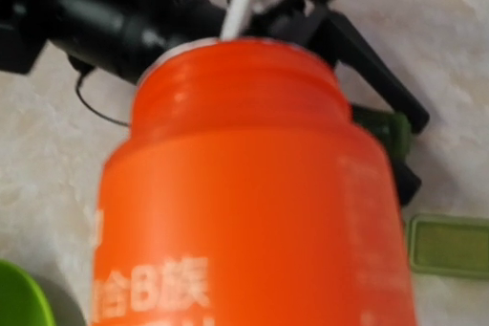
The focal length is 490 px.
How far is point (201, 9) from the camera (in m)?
0.24
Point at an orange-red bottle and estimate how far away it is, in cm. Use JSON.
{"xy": [252, 235], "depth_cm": 5.6}
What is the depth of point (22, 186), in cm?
32.1
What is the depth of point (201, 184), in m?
0.06
